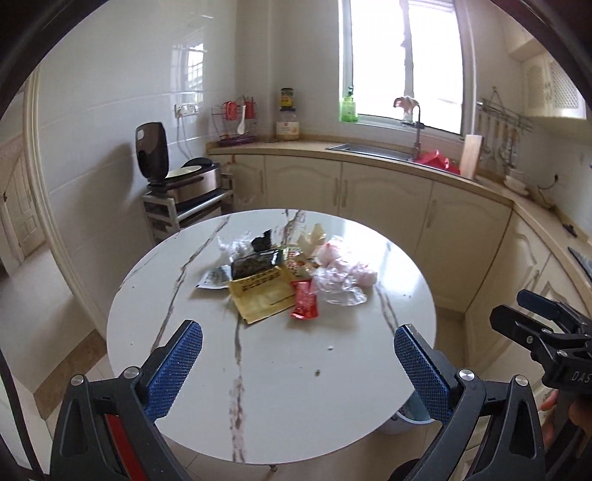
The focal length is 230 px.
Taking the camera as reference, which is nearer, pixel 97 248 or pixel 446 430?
pixel 446 430

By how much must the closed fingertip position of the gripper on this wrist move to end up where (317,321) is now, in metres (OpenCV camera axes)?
(0.031, 0.055, 0.208)

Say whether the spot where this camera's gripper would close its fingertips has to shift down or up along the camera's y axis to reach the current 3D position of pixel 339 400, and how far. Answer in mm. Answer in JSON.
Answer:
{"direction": "down", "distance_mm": 127}

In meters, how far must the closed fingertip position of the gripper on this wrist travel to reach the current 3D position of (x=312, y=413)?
0.165

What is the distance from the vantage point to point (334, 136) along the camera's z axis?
1512 mm

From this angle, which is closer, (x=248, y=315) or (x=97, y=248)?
(x=248, y=315)

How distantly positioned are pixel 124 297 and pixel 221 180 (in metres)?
0.979

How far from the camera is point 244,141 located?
1402 mm

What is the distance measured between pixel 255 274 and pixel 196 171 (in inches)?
35.13

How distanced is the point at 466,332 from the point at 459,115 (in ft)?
4.604

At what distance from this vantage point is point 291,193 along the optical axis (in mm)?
1256

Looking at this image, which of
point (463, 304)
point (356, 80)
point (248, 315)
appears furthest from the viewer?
point (356, 80)

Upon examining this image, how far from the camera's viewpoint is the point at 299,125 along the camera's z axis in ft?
5.097

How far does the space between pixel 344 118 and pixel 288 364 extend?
5.401ft

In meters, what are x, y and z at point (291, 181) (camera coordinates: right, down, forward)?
(-0.025, -0.419, 1.218)

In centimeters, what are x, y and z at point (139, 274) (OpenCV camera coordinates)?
(-33.0, 3.1, 42.0)

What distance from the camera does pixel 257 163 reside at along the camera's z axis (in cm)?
125.3

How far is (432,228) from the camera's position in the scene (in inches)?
39.40

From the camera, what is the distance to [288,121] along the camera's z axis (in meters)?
1.480

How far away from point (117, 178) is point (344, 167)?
3.729ft

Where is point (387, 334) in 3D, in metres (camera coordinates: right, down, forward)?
(0.133, 0.108, 0.315)

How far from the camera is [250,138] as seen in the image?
4.721ft

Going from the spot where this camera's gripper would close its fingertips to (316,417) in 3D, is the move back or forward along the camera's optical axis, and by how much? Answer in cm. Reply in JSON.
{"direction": "forward", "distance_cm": 8.7}

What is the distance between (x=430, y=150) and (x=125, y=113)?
179.2cm

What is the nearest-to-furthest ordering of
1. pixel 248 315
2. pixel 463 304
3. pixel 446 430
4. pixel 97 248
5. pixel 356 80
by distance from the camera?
1. pixel 446 430
2. pixel 248 315
3. pixel 97 248
4. pixel 463 304
5. pixel 356 80

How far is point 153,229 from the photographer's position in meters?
1.145

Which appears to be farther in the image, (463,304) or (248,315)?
(463,304)
